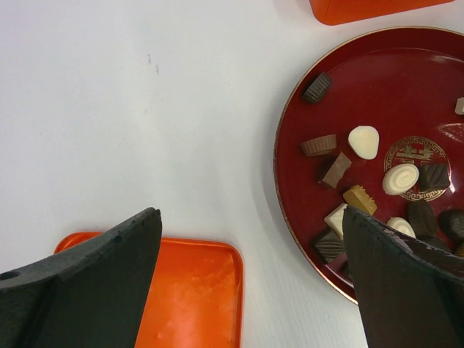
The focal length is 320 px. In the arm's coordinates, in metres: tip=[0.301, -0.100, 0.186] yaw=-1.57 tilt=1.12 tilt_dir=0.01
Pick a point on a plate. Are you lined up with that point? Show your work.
Plate: at (393, 76)
Spot straight below the gripper: (258, 232)
Error right in the picture ≈ 0.152 m
Error up in the picture ≈ 0.167 m
Picture right, in the arm's axes = (cos(yaw), sin(yaw)) = (cos(-1.57), sin(-1.57)) = (0.001, -1.000)
Picture up, in the arm's axes = (-sin(yaw), cos(yaw)) = (1.000, 0.001)
Move = error right * picture right + error up * picture up = 0.152 * (0.001, -1.000) + 0.167 * (1.000, 0.001) = (0.167, -0.152) m
Goal = tip + move = (0.301, -0.100) + (0.167, -0.152) = (0.468, -0.252) m
Distance to move = sqrt(0.167^2 + (-0.152)^2) = 0.226 m
Lined up (within 0.02 m)? 0.226 >= 0.02, so no
